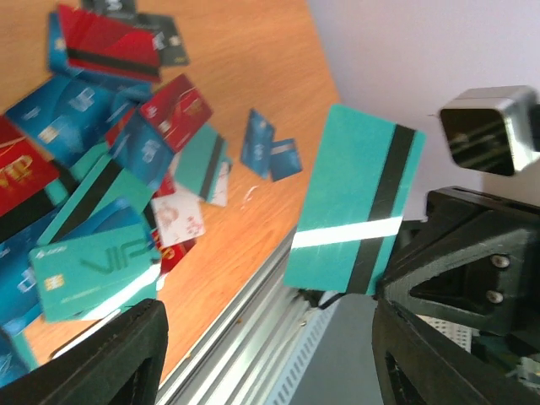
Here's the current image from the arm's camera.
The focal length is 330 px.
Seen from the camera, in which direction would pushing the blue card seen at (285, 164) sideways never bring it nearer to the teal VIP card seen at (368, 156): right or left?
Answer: Left
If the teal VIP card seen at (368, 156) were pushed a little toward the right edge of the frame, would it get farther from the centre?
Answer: Yes
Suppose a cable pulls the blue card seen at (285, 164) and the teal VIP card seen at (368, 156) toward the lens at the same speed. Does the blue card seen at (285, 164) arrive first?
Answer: No
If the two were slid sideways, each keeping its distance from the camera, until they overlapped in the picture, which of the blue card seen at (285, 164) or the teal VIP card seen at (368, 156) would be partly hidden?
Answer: The blue card
